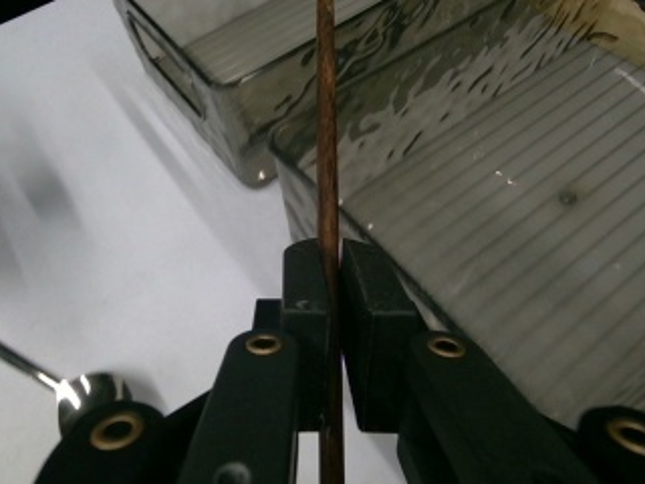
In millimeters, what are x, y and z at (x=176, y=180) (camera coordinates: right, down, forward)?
(-89, -37, 261)

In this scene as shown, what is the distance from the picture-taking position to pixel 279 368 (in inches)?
2.45

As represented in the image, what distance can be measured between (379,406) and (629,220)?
215 millimetres

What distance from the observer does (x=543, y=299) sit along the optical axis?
0.698 feet

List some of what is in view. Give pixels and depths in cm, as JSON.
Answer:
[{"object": "thin brown wooden chopstick", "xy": [327, 152], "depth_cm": 11.6}]

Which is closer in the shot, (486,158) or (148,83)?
(486,158)

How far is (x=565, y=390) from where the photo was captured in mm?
192

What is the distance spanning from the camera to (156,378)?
0.200 metres

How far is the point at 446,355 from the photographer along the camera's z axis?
0.067 metres

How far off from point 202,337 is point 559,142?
8.81 inches

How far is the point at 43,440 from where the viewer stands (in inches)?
7.38

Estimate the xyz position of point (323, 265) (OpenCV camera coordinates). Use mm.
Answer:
(0, 5, 98)

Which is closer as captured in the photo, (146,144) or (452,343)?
(452,343)

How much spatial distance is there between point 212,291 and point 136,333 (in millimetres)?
43

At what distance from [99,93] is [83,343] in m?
0.190

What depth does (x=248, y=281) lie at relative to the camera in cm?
22.4

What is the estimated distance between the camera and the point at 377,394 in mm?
75

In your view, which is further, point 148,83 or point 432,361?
point 148,83
